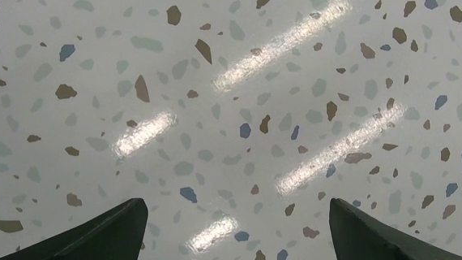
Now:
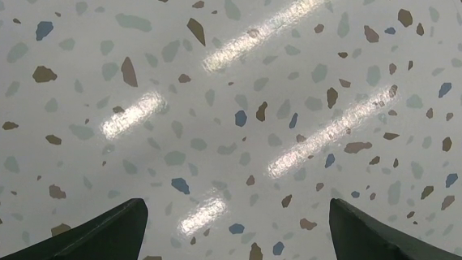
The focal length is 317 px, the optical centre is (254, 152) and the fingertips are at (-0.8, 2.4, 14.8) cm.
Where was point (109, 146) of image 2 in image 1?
[123, 157]
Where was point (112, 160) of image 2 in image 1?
[125, 170]
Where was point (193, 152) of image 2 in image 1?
[200, 162]
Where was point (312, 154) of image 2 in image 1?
[314, 164]
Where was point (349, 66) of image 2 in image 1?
[347, 81]
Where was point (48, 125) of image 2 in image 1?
[67, 138]
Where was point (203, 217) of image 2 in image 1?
[209, 224]
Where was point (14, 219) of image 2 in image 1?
[34, 226]
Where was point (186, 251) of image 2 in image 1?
[193, 258]
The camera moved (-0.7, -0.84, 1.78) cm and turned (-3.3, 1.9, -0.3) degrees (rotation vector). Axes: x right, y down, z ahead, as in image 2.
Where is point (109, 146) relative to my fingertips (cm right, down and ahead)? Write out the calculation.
In image 1: (123, 157)
Lens distortion: small
Corrected for the turn = (123, 157) rotated by (3.3, -1.9, 0.3) degrees = (110, 138)
Disparity in y = 138 − 146 = -8 px, too small to triangulate
Depth ≈ 29.9 cm
Right of the camera = (x − centre x) × depth / focal length = (109 − 254) × 29.9 / 317 = -13.7 cm
Down from the camera = (y − centre y) × depth / focal length = (146 − 152) × 29.9 / 317 = -0.6 cm
From the fingertips = (right, down, depth) − fingertips = (-13.7, -0.6, 29.9) − (-0.8, 2.4, 14.8) = (-12.9, -3.0, 15.1) cm
If I closed now, would that point be between the fingertips? no
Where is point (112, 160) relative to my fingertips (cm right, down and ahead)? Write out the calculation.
In image 1: (125, 170)
Lens distortion: small
Corrected for the turn = (125, 170) rotated by (3.3, -1.9, 0.3) degrees = (113, 151)
Disparity in y = 151 − 160 = -9 px, too small to triangulate
Depth ≈ 30.2 cm
Right of the camera = (x − centre x) × depth / focal length = (112 − 254) × 30.2 / 317 = -13.5 cm
Down from the camera = (y − centre y) × depth / focal length = (160 − 152) × 30.2 / 317 = 0.8 cm
From the fingertips = (right, down, depth) − fingertips = (-13.5, 0.8, 30.2) − (-0.8, 2.4, 14.8) = (-12.7, -1.6, 15.4) cm
If I closed now, would that point be between the fingertips? no
